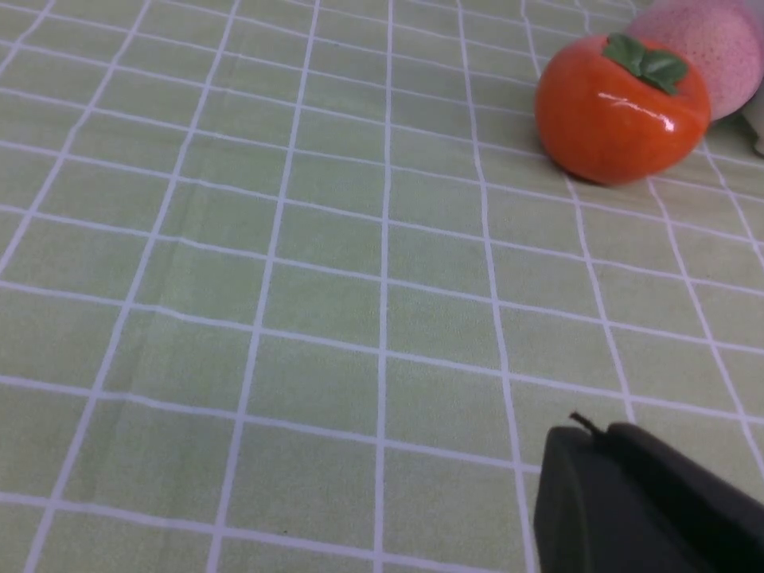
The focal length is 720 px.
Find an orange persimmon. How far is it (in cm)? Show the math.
Position in the image: (621, 96)
Endpoints: (603, 35), (639, 178)
Apparent span = sqrt((639 - 603)^2 + (178 - 35)^2) = 147 px
Physical span ≈ 7.0 cm
Distance = focal length * physical span / apparent span = 720 * 7.0 / 147 = 34.3 cm
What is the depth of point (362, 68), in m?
0.416
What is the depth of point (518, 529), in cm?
23.7
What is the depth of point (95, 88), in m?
0.360
